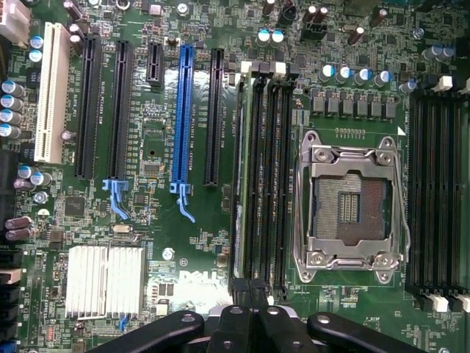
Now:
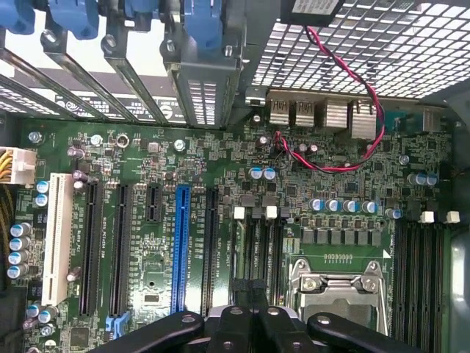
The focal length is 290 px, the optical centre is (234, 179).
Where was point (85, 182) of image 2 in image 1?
[82, 37]
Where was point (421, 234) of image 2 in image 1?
[437, 108]
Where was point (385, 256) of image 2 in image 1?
[399, 133]
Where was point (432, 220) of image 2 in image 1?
[450, 85]
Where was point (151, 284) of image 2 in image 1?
[152, 153]
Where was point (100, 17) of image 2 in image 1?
out of view
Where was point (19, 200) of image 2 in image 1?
[11, 61]
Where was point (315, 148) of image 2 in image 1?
[325, 12]
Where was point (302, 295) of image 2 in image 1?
[313, 164]
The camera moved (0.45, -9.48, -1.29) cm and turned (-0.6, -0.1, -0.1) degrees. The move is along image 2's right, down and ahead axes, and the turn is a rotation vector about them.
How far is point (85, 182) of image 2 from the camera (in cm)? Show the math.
Same point in image 1: (82, 37)
Lens distortion: small
Corrected for the turn = (82, 37) rotated by (0.6, 0.1, 0.1) degrees = (82, 33)
Shift in y = 33 - 182 = -149 px
Pixels from centre = 33 - 179 = -146 px
Depth = (focal length · move down - pixels from centre · move ahead) / shift = (290 · (-9.48) - (-146) · (-1.29)) / (-149) = (-2749.2 - 188.34) / (-149) = -2937.54 / (-149) = 19.7 cm
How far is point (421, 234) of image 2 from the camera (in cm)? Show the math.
Same point in image 1: (437, 108)
Lens distortion: small
Corrected for the turn = (437, 108) rotated by (0.6, 0.1, 0.1) degrees = (438, 105)
Shift in y = 105 - 234 = -129 px
Pixels from centre = 105 - 179 = -74 px
Depth = (focal length · move down - pixels from centre · move ahead) / shift = (290 · (-9.48) - (-74) · (-1.29)) / (-129) = (-2749.2 - 95.46) / (-129) = -2844.66 / (-129) = 22.1 cm
